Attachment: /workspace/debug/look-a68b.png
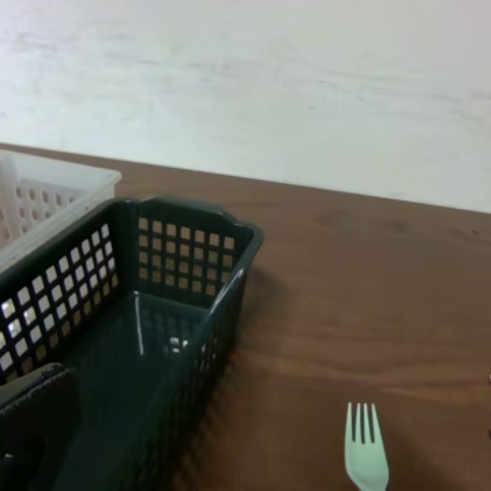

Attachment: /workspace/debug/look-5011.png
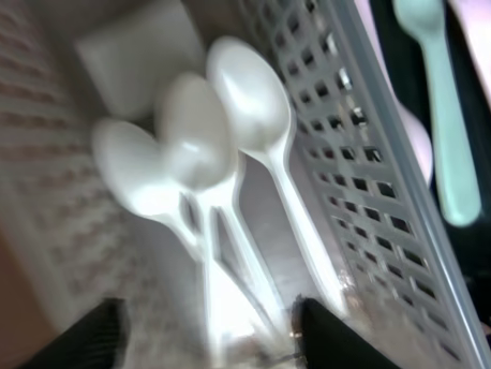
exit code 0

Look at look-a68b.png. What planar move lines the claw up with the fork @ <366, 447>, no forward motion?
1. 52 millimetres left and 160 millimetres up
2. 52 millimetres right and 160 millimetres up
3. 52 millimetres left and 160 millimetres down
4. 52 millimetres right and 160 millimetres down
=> 4. 52 millimetres right and 160 millimetres down
